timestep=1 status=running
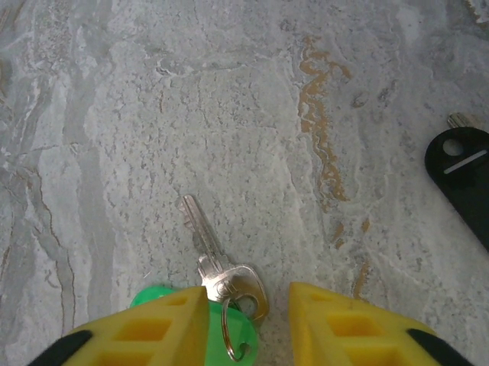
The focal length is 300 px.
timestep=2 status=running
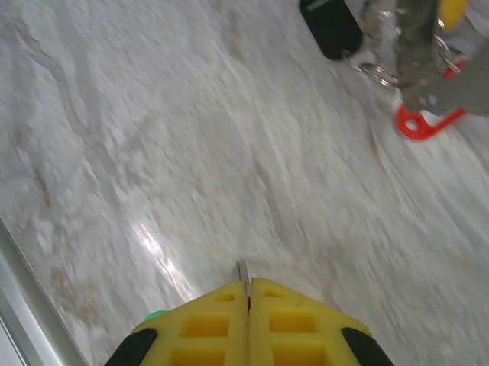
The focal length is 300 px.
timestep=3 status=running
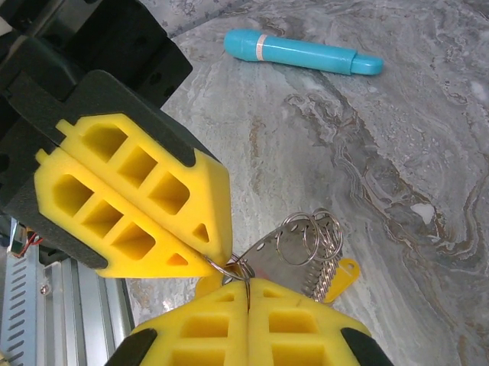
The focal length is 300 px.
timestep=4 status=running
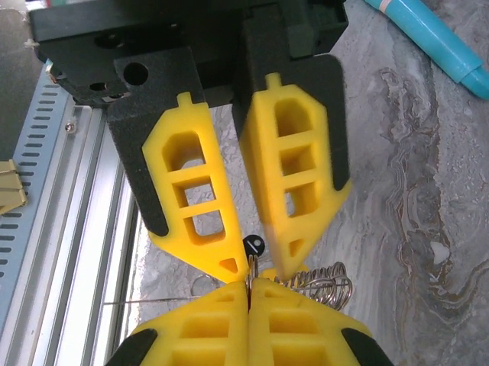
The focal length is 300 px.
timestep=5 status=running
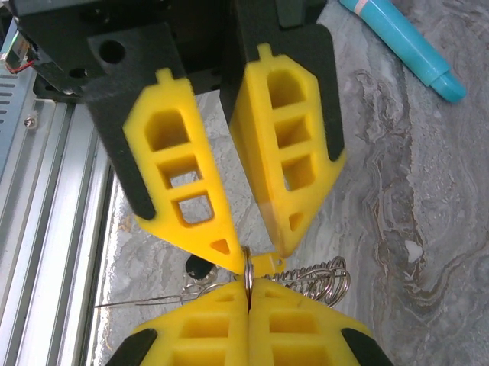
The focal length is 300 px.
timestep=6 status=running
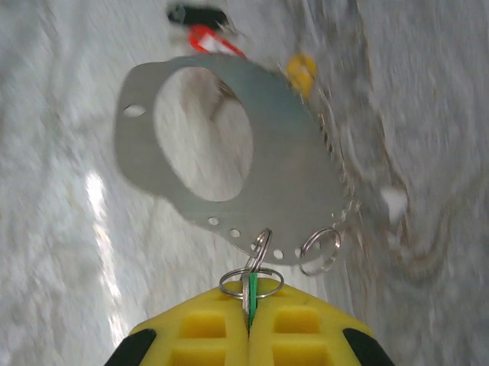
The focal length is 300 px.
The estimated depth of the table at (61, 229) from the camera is 8 in.
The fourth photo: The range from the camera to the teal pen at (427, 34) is 14 in.
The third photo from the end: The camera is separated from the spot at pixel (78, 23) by 3 in.
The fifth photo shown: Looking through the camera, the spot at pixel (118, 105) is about 3 in away.
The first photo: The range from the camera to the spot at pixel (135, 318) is 3 in.
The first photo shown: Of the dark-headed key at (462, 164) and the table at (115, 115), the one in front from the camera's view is the dark-headed key.
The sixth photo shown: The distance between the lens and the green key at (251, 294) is 3 in.
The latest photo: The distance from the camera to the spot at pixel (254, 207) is 8 in.
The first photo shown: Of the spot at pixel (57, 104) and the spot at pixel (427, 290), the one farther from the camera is the spot at pixel (57, 104).
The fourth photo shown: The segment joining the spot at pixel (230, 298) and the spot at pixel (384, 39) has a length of 16 in.
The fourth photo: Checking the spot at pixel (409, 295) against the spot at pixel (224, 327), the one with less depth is the spot at pixel (224, 327).
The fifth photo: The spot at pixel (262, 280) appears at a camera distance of 4 in.
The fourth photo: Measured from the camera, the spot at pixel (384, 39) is 15 in away.
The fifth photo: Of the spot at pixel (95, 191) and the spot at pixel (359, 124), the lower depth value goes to the spot at pixel (95, 191).
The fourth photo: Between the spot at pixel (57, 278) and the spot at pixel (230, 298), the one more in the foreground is the spot at pixel (230, 298).
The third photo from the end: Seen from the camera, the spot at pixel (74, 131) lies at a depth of 13 in.
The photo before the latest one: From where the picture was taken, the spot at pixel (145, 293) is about 10 in away.
